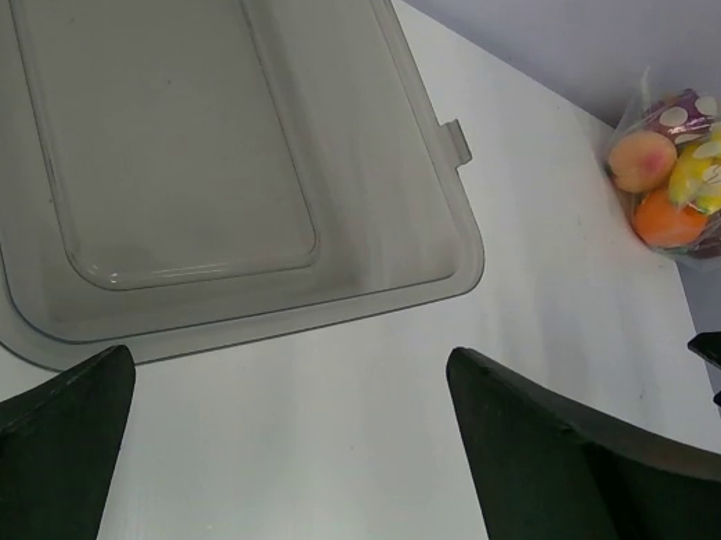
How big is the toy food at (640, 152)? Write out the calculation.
True size ≈ 7.6 cm
Edges: (633, 132), (653, 187)
Size in the image = √((653 − 633)² + (187 − 132)²) = 59 px
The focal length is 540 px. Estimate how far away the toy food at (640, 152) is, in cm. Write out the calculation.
Distance from the camera = focal length × true size ÷ size in the image = 540 × 7.6 ÷ 59 = 69.6 cm
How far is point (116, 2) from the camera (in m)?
0.39
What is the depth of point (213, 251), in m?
0.36
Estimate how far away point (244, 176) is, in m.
0.40
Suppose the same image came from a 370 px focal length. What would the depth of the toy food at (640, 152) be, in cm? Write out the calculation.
Distance from the camera = focal length × true size ÷ size in the image = 370 × 7.6 ÷ 59 = 47.7 cm
